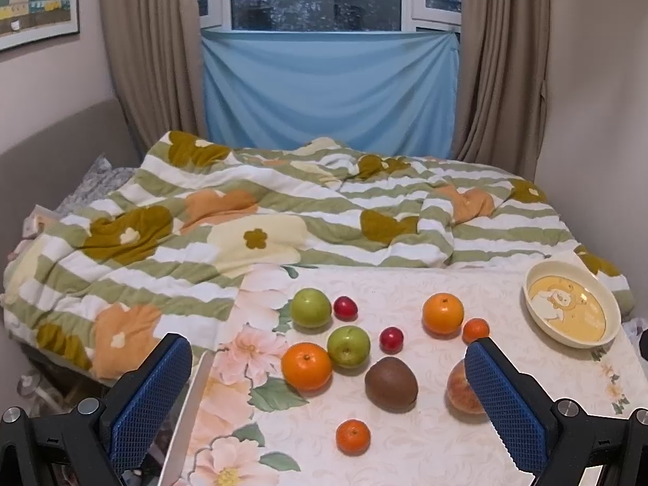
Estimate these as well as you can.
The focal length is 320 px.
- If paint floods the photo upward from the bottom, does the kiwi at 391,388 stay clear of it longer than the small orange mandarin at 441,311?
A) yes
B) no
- B
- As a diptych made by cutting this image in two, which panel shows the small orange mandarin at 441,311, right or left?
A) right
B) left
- A
